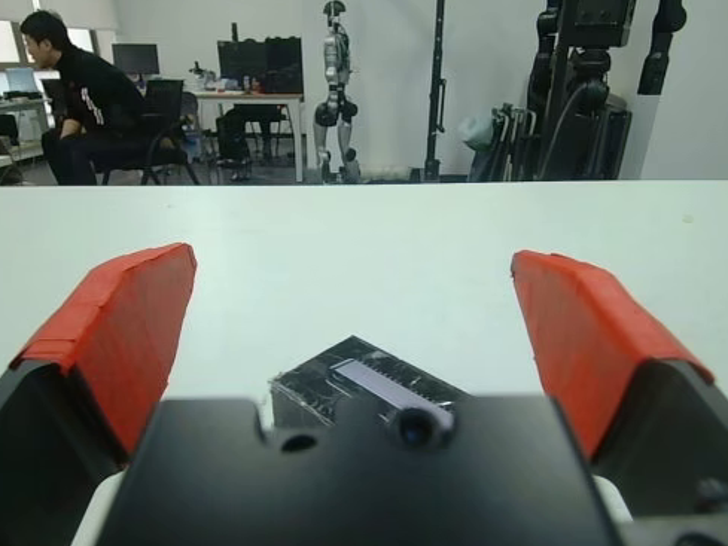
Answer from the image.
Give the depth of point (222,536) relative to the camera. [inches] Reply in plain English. The z-distance from the camera to point (222,536) is 1.7 in.
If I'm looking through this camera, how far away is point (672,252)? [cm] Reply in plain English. Along the camera's viewing axis, point (672,252) is 42.1 cm out.
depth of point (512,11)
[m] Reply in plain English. From the viewpoint of this photo, point (512,11) is 2.792 m away.
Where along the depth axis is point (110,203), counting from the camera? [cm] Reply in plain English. Seen from the camera, point (110,203) lies at a depth of 67.7 cm.
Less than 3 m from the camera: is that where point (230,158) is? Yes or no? no
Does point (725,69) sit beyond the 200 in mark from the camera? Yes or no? no
